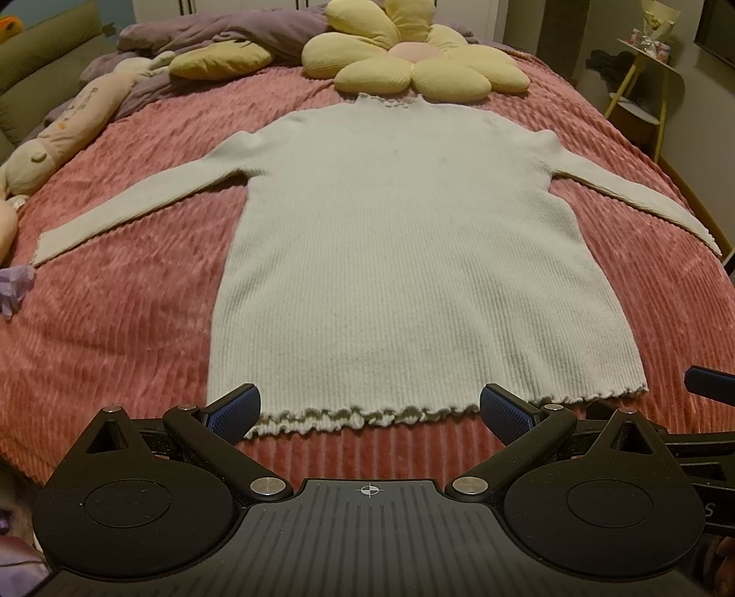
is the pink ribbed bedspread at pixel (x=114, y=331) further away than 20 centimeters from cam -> Yes
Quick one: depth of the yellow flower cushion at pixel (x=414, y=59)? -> 65.1 centimeters
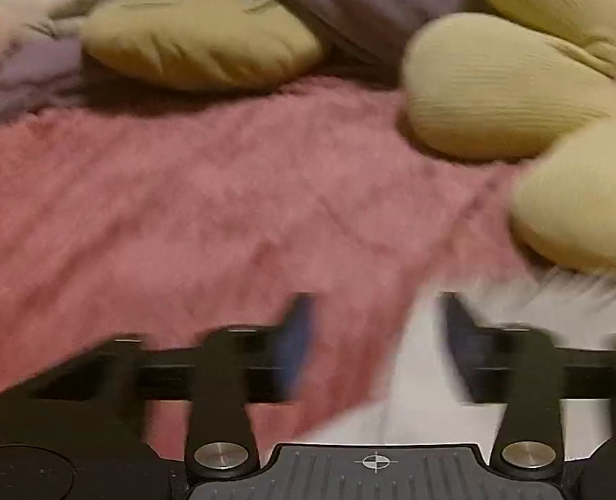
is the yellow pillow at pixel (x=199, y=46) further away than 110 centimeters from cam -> No
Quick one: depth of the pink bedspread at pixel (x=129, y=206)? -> 41.8 centimeters
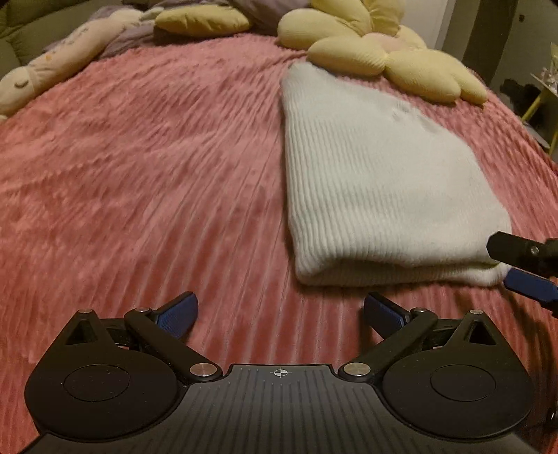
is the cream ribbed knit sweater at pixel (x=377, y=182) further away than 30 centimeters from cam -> No
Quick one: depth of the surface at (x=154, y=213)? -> 19.0 centimeters
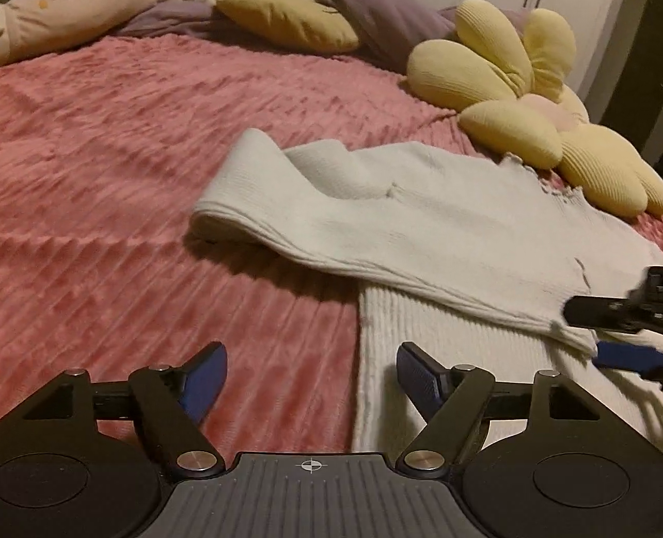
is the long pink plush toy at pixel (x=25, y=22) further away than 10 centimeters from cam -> Yes
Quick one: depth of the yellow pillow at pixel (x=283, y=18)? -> 58.6 centimeters
